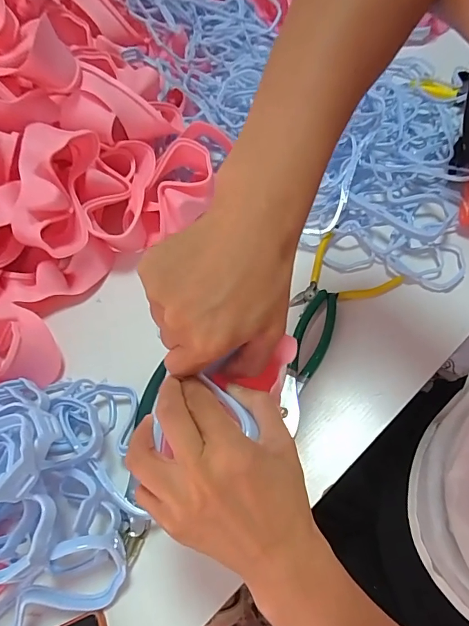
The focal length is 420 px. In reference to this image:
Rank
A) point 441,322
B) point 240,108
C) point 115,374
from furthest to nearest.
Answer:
point 115,374
point 240,108
point 441,322

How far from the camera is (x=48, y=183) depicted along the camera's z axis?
492 mm

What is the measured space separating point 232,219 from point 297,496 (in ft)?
0.510

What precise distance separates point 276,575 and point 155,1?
0.816m

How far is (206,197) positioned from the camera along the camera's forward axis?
1.773ft

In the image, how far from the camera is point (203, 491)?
0.690 ft

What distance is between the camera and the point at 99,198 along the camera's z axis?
552 millimetres

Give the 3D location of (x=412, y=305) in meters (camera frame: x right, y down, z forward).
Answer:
(0.211, -0.007, 0.483)

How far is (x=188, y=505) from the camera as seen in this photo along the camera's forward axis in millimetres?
218

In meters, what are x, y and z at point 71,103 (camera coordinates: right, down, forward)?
(-0.180, -0.232, 0.539)

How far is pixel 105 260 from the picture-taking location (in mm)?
555

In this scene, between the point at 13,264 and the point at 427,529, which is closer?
the point at 427,529

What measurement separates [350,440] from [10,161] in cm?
46.6

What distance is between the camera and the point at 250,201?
0.237 metres

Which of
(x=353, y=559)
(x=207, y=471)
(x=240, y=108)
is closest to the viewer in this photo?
(x=207, y=471)

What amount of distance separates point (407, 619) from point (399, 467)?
0.638 feet

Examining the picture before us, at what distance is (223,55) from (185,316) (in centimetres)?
59.7

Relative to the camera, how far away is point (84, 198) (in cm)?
54.5

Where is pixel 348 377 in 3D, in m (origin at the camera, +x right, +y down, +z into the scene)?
(0.124, 0.071, 0.440)

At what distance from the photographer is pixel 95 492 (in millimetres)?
374

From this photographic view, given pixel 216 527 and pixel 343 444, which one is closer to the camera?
pixel 216 527

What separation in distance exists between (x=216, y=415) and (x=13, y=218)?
0.369 m

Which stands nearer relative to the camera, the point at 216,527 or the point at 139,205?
the point at 216,527
